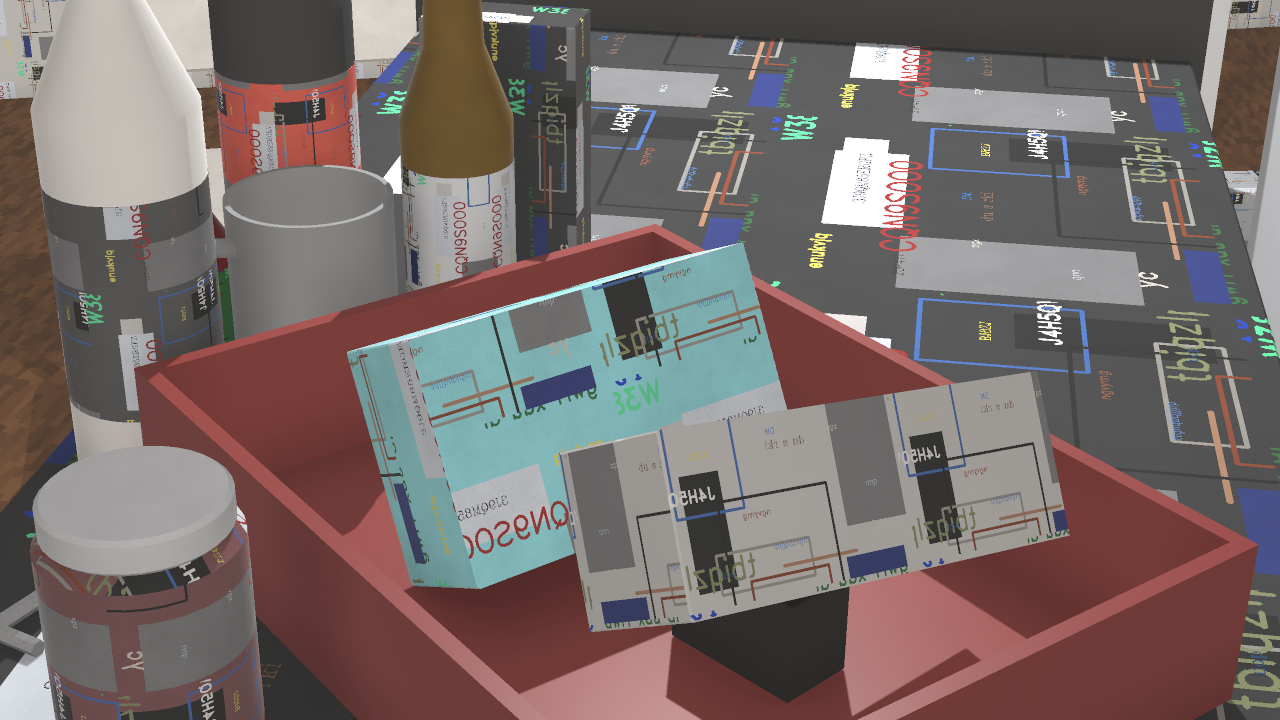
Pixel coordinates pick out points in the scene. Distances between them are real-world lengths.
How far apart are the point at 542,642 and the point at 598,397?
109mm

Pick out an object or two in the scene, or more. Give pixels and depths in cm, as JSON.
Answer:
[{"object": "jar", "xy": [146, 589], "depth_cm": 70.4}]

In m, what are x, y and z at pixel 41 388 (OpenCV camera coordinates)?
(-0.895, 0.043, 2.931)

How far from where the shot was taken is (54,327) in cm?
311.8

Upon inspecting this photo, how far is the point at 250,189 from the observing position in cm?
103.6

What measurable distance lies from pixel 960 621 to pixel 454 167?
35.3 cm

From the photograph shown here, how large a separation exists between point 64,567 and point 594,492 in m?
0.194

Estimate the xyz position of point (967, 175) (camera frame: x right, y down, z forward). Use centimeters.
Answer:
(22.4, -12.6, 133.9)

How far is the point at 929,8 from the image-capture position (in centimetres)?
158.2

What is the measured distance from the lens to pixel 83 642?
714 mm

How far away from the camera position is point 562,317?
0.851 metres

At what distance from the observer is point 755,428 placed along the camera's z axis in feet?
2.330

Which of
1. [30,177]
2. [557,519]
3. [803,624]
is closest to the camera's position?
[803,624]

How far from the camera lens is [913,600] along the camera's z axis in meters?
0.868

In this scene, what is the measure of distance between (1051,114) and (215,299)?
73.8cm

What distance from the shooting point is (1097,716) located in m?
0.752

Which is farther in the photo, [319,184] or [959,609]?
[319,184]

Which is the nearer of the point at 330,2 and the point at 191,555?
the point at 191,555
